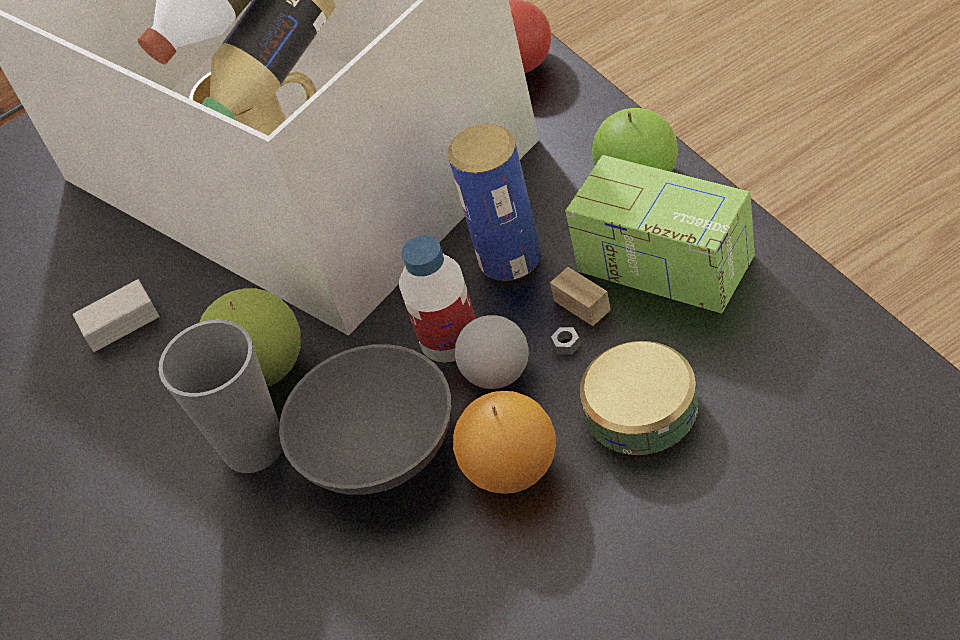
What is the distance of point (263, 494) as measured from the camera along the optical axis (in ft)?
3.617

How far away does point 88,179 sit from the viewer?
134.1 centimetres

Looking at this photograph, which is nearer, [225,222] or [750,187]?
[225,222]

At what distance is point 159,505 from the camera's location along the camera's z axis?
111.5 centimetres

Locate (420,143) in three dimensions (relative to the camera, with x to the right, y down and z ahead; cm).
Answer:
(-4.8, -14.2, 116.2)

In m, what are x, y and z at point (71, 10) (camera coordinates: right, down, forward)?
(-0.370, -0.280, 1.309)

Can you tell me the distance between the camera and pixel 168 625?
1044 mm

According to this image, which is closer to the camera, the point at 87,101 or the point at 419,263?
the point at 419,263

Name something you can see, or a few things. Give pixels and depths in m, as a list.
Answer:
- bowl [366, 419]: 1.124 m
- bottle [434, 297]: 1.094 m

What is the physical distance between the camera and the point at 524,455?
1.014 meters

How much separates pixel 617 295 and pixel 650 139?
13.3 centimetres

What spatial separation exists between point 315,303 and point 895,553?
49.7 cm

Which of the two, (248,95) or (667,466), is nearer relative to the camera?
(667,466)

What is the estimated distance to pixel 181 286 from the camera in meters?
1.263

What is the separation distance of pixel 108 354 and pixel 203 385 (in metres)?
0.166

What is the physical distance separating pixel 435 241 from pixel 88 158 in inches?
15.40

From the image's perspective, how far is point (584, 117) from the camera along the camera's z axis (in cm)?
130.3

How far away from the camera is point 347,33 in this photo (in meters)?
1.374
